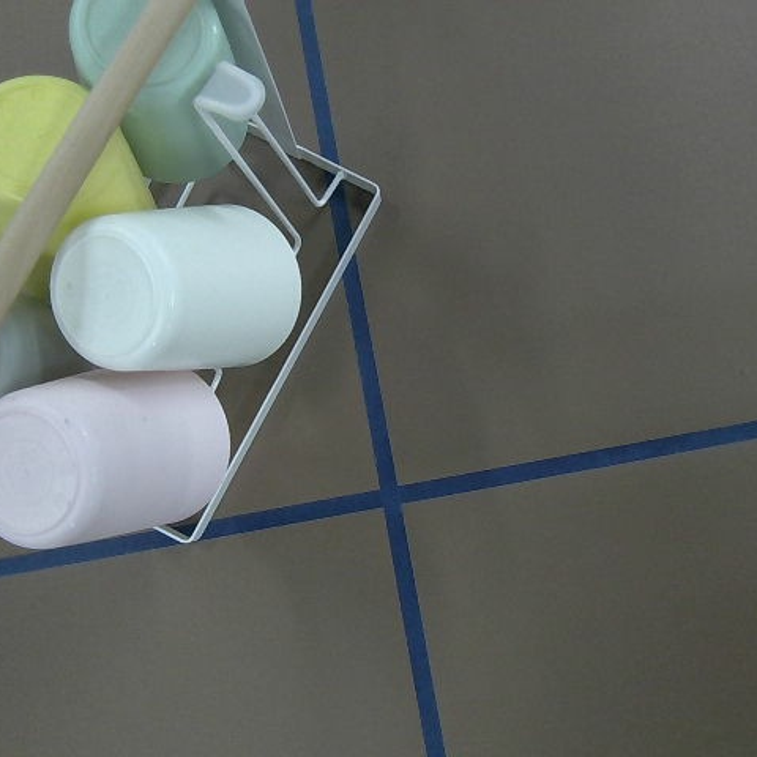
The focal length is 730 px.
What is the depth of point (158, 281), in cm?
26.3
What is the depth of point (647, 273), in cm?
41.8
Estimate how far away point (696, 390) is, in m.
0.408
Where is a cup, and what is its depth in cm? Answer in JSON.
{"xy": [93, 456], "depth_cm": 25.6}
